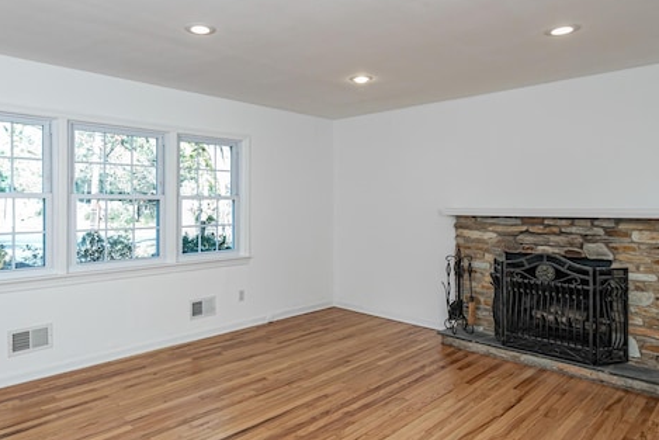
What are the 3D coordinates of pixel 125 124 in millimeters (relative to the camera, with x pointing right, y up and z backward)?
(-1857, 869, -4175)

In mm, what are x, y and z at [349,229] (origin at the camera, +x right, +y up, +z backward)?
(244, -134, -6280)

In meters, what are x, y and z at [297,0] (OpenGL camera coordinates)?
(-0.18, 1.20, -2.62)

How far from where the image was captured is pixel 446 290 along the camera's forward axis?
528cm

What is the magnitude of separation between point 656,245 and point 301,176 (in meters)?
3.63

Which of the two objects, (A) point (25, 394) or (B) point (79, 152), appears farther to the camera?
(B) point (79, 152)

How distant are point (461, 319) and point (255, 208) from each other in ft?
8.35

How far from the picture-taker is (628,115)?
13.8 feet

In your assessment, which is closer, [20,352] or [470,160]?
[20,352]

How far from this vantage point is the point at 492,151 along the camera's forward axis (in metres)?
4.99

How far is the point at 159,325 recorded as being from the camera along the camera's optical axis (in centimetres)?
447

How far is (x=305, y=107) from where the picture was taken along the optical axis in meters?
5.52

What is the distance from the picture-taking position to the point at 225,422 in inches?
118

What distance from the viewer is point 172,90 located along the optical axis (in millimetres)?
4545

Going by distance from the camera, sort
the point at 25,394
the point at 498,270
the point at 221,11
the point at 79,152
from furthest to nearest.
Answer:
1. the point at 498,270
2. the point at 79,152
3. the point at 25,394
4. the point at 221,11

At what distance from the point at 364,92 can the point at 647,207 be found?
261cm

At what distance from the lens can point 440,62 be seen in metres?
3.83

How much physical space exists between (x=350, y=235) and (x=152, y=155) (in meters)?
2.79

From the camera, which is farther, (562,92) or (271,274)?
(271,274)

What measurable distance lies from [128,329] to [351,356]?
2100mm

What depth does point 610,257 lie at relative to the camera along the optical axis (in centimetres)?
421

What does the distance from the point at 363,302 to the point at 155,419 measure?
351cm

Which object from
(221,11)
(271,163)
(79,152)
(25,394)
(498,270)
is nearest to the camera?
(221,11)
